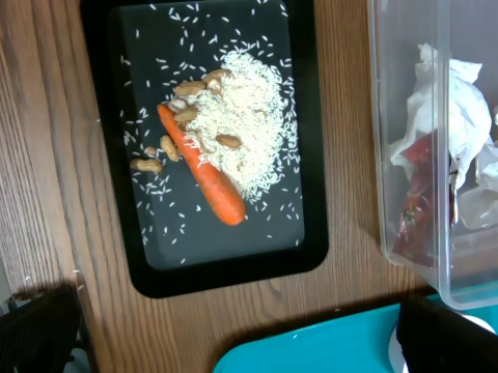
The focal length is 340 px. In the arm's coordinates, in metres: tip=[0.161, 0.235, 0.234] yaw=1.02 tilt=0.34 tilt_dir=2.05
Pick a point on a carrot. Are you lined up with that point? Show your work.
Carrot: at (223, 198)
Where the gripper would land: (194, 182)
Error right in the image ≈ 0.025 m
Error up in the image ≈ -0.013 m
Image right, in the arm's axes = (cos(yaw), sin(yaw)) = (cos(1.02), sin(1.02)) = (0.523, 0.852)
Image up, in the arm's axes = (-sin(yaw), cos(yaw)) = (-0.852, 0.523)
Move = error right · image right + error up · image up = 0.025 · (0.523, 0.852) + (-0.013) · (-0.852, 0.523) = (0.024, 0.015) m
New position = tip + move = (0.161, 0.235) + (0.024, 0.015) = (0.185, 0.250) m
Distance to move = √(0.024² + 0.015²) = 0.028 m
Lined up (within 0.02 m)? 0.028 ≥ 0.02, so no
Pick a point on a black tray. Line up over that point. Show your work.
Black tray: at (221, 255)
Where the gripper would land: (194, 182)
Error right in the image ≈ 0.027 m
Error up in the image ≈ -0.076 m
Image right, in the arm's axes = (cos(yaw), sin(yaw)) = (cos(1.02), sin(1.02)) = (0.523, 0.852)
Image up, in the arm's axes = (-sin(yaw), cos(yaw)) = (-0.852, 0.523)
Move = error right · image right + error up · image up = 0.027 · (0.523, 0.852) + (-0.076) · (-0.852, 0.523) = (0.079, -0.017) m
New position = tip + move = (0.161, 0.235) + (0.079, -0.017) = (0.240, 0.218) m
Distance to move = √(0.079² + (-0.017)²) = 0.081 m
Lined up already (within 0.02 m)? 0.081 ≥ 0.02, so no
